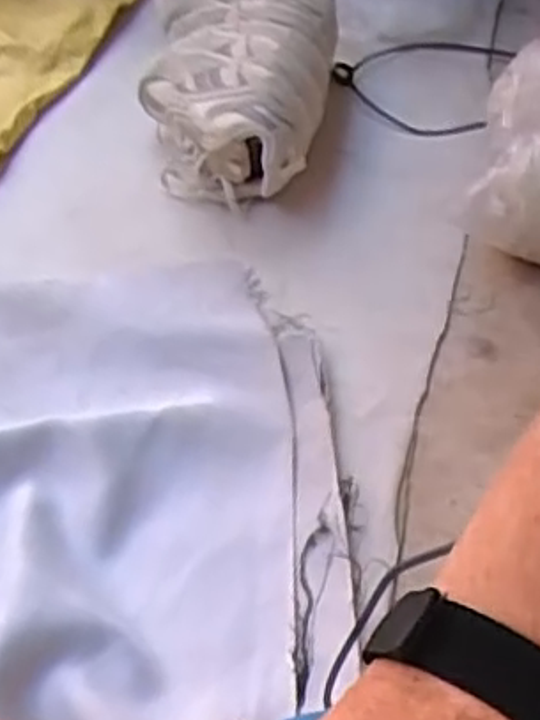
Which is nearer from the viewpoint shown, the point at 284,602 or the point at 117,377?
the point at 284,602

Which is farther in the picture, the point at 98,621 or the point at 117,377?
the point at 117,377

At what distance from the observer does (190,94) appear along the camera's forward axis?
1.082m

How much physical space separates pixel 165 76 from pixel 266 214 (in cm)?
19.3

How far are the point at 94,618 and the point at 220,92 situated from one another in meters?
0.562

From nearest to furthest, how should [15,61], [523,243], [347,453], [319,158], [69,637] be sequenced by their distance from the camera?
[69,637] < [347,453] < [523,243] < [319,158] < [15,61]

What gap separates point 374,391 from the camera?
0.928 m

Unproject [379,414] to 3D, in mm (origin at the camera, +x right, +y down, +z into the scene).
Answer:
(101, 50, 908)

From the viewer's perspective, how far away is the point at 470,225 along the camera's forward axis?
1.003 meters

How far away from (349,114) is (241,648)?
69.3 centimetres

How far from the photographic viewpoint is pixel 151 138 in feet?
3.775

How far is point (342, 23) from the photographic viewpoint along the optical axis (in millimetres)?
1303

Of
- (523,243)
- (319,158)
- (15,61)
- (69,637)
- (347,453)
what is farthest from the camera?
(15,61)

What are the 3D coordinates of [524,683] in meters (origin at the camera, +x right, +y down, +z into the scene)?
(0.066, 0.084, 0.255)

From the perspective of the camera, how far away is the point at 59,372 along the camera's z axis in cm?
94.9

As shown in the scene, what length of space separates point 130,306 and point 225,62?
0.964ft

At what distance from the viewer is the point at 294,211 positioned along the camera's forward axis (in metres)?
1.117

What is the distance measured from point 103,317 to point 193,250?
0.495 ft

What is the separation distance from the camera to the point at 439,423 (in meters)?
0.917

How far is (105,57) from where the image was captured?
1.299m

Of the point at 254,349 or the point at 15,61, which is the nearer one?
the point at 254,349

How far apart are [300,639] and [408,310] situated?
0.399m

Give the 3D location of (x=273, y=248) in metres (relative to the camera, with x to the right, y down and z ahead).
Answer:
(0.004, -0.119, 1.068)
